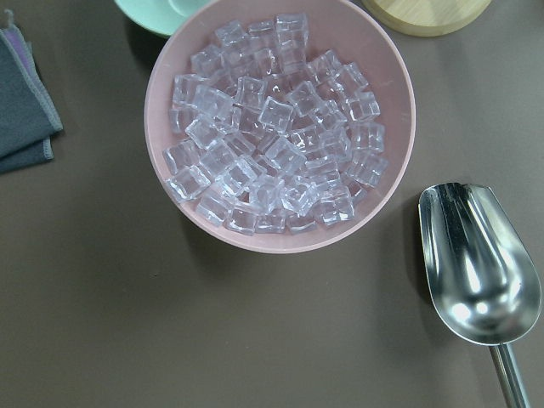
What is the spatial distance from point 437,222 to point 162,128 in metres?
0.259

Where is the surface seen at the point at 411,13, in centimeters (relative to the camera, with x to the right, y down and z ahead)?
(13.3, -18.2, 37.8)

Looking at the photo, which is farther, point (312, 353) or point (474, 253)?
point (312, 353)

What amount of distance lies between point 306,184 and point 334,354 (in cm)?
17.8

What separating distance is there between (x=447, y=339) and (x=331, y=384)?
4.81 inches

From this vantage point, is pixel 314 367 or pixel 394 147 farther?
pixel 314 367

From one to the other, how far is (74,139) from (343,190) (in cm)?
26.4

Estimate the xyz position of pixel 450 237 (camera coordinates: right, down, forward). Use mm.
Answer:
(165, 32, 365)

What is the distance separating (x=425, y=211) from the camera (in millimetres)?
367

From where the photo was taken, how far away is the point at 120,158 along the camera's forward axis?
0.385 meters

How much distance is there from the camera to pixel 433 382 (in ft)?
1.267

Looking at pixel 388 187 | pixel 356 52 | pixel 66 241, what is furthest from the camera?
pixel 66 241

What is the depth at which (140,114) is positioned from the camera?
386 mm

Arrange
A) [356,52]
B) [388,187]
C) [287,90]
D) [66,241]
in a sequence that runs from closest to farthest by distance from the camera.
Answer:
[388,187] < [356,52] < [287,90] < [66,241]

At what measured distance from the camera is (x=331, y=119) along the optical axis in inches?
13.40

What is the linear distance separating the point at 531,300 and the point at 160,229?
1.139 feet

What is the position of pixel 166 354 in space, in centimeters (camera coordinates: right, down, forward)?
(-10.4, 14.8, 38.3)

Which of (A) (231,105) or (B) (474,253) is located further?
(B) (474,253)

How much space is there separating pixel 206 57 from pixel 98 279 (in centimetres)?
23.4

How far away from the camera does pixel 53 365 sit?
0.381m

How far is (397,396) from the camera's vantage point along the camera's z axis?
386 millimetres

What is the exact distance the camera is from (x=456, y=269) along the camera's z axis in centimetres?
36.0

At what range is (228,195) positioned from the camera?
31.1cm
